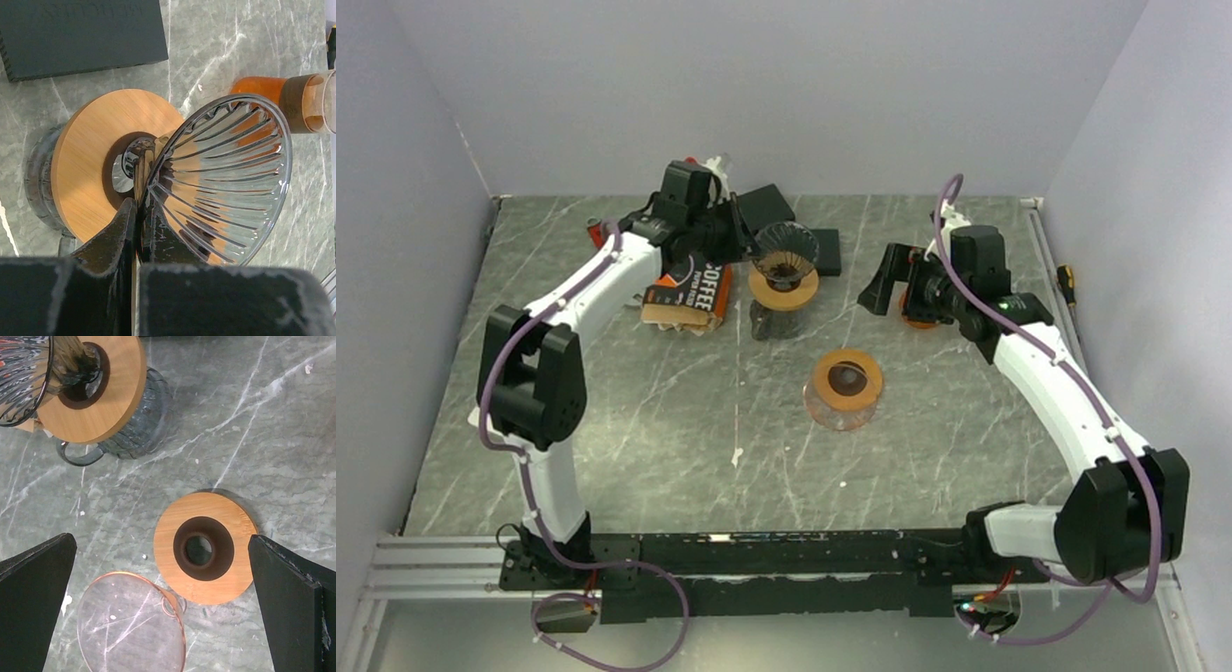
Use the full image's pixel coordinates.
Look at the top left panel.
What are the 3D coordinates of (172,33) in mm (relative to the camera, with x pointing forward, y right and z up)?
(354, 5, 157)

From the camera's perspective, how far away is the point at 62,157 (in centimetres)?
18.1

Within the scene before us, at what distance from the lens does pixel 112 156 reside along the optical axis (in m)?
0.201

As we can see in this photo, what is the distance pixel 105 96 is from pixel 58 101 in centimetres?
10.7

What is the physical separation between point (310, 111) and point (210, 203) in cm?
22.6

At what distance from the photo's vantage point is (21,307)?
3.0cm

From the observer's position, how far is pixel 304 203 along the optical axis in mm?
579

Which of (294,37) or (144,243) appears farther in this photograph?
(294,37)

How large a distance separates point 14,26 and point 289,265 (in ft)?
1.850

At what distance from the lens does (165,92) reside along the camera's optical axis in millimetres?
355

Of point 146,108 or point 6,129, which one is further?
point 6,129

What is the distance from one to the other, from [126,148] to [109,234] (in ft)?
0.384

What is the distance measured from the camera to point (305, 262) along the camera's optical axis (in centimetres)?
60.4

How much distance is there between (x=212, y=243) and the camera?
0.182 meters

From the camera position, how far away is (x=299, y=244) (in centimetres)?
58.4

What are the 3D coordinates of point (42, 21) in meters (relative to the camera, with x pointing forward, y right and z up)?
(0.241, -0.101, 0.119)

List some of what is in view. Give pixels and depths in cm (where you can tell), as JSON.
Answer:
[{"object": "wood collar", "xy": [85, 160], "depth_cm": 19.0}, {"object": "glass dripper", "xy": [225, 175]}]

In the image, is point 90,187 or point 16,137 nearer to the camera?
point 90,187
